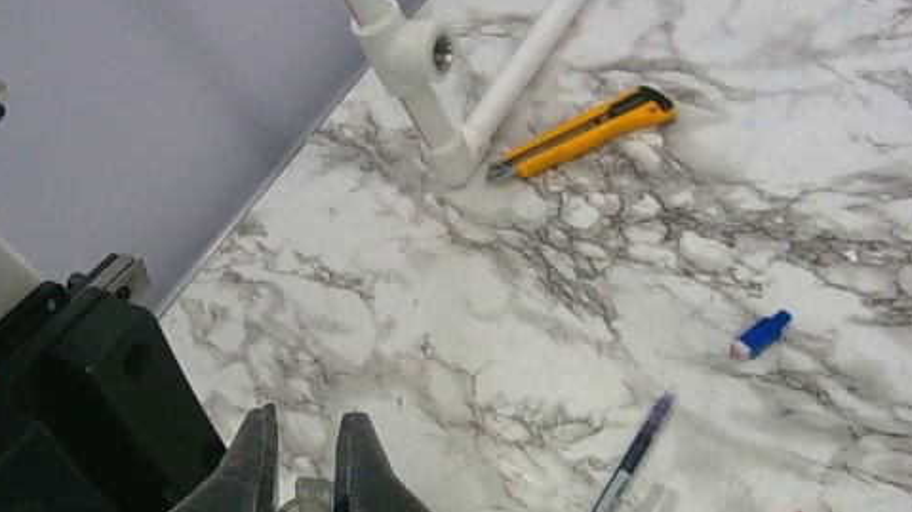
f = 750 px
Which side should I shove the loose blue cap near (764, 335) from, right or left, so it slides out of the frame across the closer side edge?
left
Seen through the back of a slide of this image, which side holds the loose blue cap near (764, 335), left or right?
left
